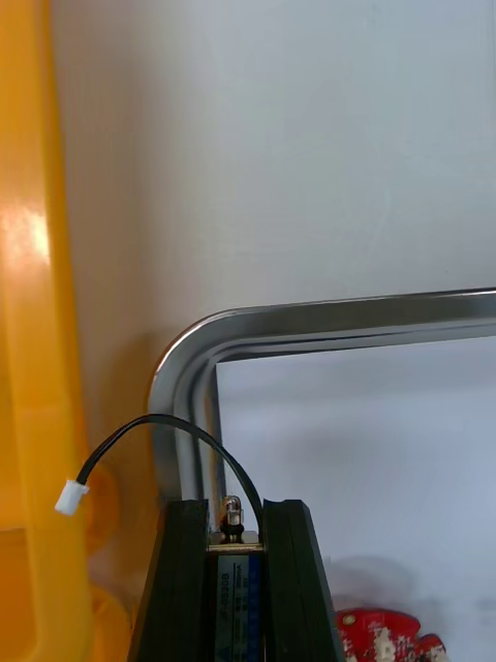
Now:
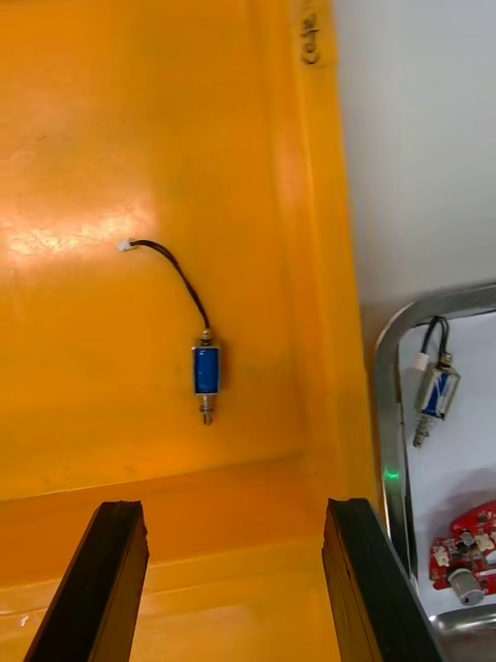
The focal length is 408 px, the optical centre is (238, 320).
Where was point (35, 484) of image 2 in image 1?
out of view
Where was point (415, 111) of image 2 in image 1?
[243, 92]
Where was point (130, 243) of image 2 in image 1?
out of view
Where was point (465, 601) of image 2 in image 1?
out of view
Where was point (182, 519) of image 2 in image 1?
out of view
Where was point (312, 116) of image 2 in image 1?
out of view
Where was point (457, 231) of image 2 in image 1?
[294, 242]
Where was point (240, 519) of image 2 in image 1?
out of view
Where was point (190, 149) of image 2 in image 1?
out of view
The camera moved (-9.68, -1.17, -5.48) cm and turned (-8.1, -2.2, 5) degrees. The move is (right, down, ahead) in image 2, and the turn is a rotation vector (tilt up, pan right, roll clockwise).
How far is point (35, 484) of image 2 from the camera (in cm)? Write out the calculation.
Same point in image 1: out of view, so can't triangulate
Depth ~ 24.9 cm
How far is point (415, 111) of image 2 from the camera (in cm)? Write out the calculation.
Same point in image 1: (243, 92)
Lens distortion: small
With the camera's turn undone = (243, 92) rotated by (8.1, 2.2, -5) degrees = (235, 9)
Parallax in x = 235 - 415 = -180 px
Pixels from centre = 235 - 238 = -3 px
Depth = (focal length * move right - pixels from centre * move ahead) / parallax = (408 * (-9.68) - (-3) * (-5.48)) / (-180) = (-3949.44 - 16.44) / (-180) = -3965.88 / (-180) = 22.0 cm
